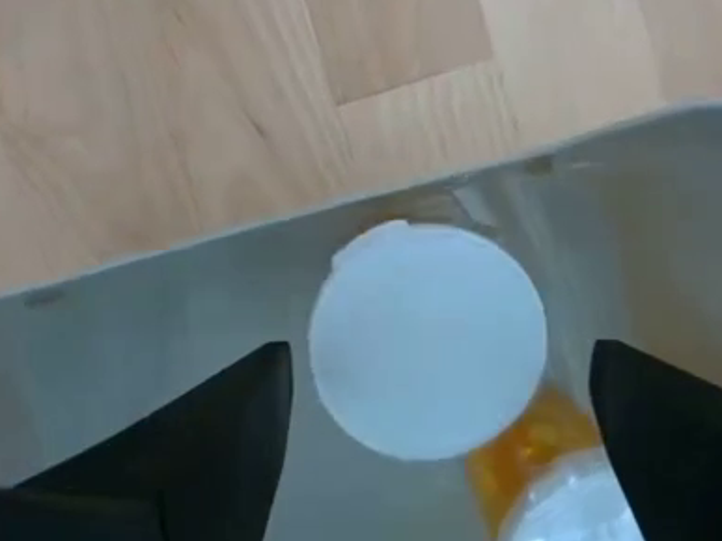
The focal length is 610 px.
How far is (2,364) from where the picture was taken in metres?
0.177

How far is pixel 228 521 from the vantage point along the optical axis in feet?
0.249

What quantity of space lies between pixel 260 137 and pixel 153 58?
3.6 cm

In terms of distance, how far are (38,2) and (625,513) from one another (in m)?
0.191

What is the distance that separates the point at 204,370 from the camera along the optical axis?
0.588 ft

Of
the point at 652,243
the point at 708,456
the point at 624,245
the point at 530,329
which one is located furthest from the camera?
the point at 624,245

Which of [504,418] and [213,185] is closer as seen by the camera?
[504,418]

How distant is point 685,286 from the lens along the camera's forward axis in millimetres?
142

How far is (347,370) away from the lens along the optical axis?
0.111 m

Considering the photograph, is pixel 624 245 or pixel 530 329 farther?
pixel 624 245

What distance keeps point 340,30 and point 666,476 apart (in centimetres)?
13.8

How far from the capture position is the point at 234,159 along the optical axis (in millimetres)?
172

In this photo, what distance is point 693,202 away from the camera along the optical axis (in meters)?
0.123

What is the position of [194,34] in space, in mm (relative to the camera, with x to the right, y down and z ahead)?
(-46, -65, 167)

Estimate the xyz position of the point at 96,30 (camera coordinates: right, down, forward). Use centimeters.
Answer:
(-7.3, -6.6, 16.6)

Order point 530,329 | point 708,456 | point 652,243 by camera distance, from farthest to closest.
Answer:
point 652,243, point 530,329, point 708,456

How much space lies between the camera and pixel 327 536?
0.187 m

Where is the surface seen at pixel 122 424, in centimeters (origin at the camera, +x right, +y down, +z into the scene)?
(-7.0, 4.5, 18.0)

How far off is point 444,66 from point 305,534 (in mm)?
147

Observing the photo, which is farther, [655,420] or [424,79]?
[424,79]

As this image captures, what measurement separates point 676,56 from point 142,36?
0.153 meters

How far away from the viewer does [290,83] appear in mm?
170

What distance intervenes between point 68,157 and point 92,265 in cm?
3.1
